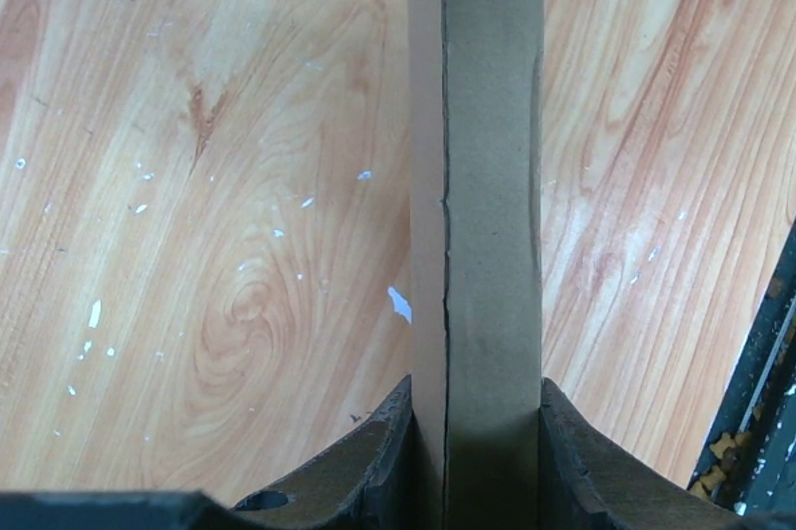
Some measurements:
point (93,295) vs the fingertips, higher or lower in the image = higher
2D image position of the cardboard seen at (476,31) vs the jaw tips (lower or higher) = higher
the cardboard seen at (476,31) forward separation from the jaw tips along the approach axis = 0.034 m
